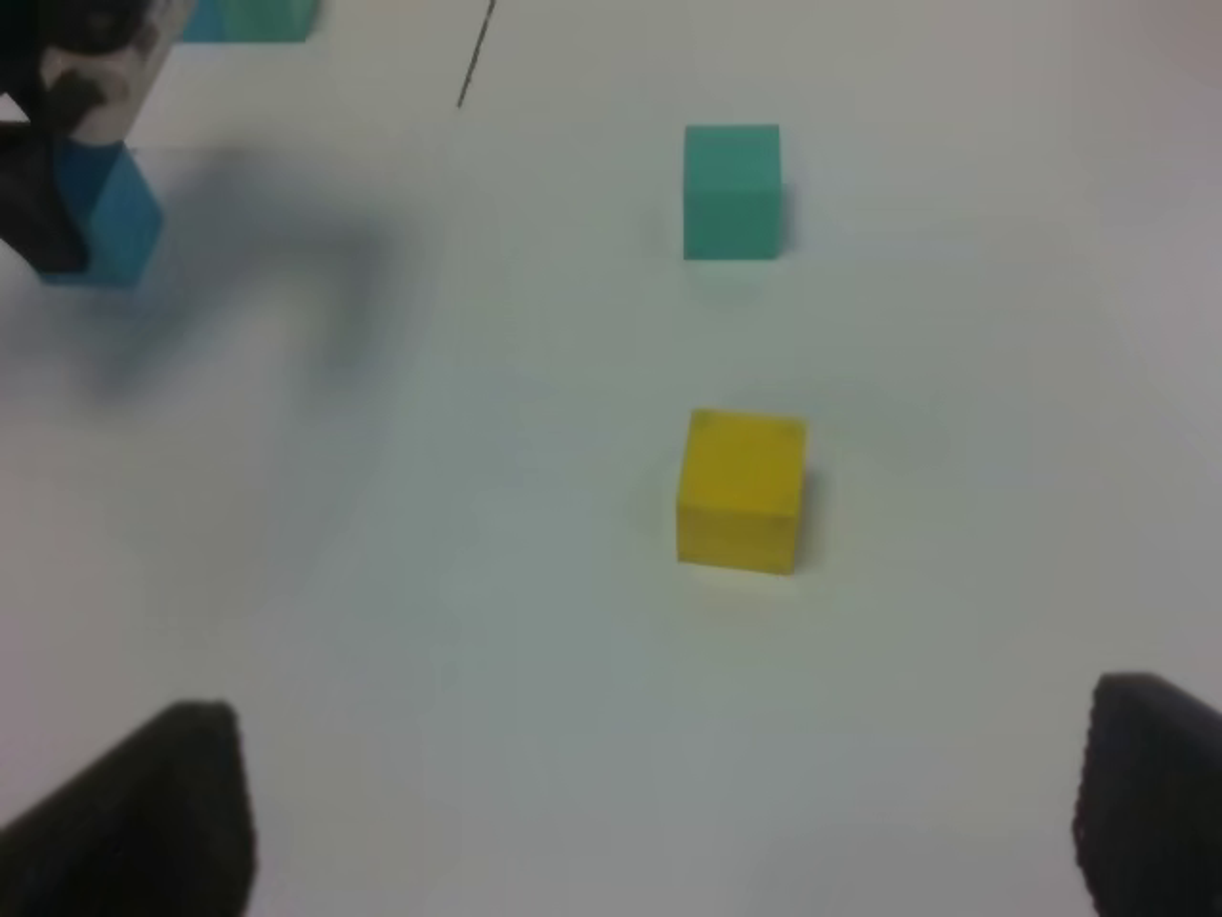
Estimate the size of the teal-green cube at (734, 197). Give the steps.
True size: about 5.3 cm
Opposite edges: (734, 127), (734, 258)
Size in pixels = 258 - 127 = 131 px
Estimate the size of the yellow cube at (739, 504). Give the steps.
True size: about 5.2 cm
Opposite edges: (733, 566), (748, 414)
Size in pixels = sqrt((748 - 733)^2 + (566 - 414)^2) = 153 px
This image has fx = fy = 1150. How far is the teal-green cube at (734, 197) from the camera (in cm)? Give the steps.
Distance = focal length * true size / size in pixels = 1150 * 5.3 / 131 = 46.5 cm
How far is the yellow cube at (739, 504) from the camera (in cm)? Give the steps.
Distance = focal length * true size / size in pixels = 1150 * 5.2 / 153 = 39.1 cm
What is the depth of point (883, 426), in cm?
42.7
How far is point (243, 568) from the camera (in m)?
0.407
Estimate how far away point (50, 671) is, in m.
0.386
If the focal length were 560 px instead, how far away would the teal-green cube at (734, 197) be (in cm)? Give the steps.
Distance = focal length * true size / size in pixels = 560 * 5.3 / 131 = 22.7 cm
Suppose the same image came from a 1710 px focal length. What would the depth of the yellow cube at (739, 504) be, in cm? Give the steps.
Distance = focal length * true size / size in pixels = 1710 * 5.2 / 153 = 58.1 cm
